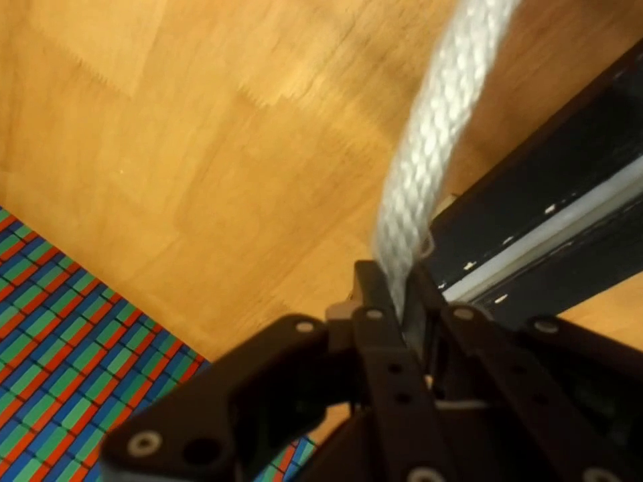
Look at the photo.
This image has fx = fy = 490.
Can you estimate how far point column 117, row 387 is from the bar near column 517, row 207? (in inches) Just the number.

26.6

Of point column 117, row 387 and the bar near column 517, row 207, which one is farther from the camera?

point column 117, row 387

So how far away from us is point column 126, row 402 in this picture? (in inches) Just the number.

27.9

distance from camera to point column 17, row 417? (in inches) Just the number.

24.8

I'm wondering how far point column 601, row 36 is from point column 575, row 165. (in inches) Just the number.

2.5

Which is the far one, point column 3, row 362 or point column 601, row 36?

point column 3, row 362

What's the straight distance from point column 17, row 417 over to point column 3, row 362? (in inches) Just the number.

3.0

